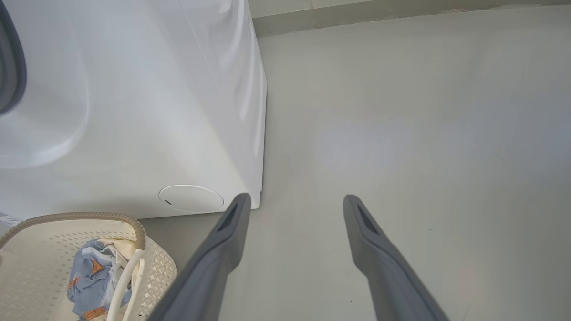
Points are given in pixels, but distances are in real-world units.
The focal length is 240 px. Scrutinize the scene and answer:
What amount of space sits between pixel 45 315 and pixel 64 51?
47.1 cm

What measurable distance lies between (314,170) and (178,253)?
0.305 m

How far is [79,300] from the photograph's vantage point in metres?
0.358

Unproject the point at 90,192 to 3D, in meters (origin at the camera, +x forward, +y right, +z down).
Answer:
(0.378, -0.322, 0.054)

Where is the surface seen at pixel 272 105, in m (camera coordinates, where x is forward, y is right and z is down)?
(0.633, -0.035, -0.149)

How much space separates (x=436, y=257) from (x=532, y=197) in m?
0.208

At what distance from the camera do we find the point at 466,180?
41.0cm

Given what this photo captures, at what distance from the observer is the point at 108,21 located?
0.558 ft

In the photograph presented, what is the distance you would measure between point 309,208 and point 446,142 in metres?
0.314

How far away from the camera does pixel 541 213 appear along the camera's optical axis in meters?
0.349

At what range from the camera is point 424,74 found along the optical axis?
1.983 ft

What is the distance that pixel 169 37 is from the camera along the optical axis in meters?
0.185

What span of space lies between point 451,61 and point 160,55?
2.377 feet

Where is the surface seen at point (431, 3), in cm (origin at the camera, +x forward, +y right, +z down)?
(75.9, 49.8, -53.6)

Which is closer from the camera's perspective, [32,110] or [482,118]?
[32,110]

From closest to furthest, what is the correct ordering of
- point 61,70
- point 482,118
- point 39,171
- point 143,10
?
point 143,10 < point 61,70 < point 39,171 < point 482,118

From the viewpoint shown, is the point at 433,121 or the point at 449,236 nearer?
the point at 449,236

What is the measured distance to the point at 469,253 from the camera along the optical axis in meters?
0.339

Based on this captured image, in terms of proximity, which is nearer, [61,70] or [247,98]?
[61,70]

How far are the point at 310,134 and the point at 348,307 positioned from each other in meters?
0.350

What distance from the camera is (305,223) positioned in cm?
42.0

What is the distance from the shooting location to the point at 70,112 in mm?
259

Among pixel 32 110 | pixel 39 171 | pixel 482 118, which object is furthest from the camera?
pixel 482 118
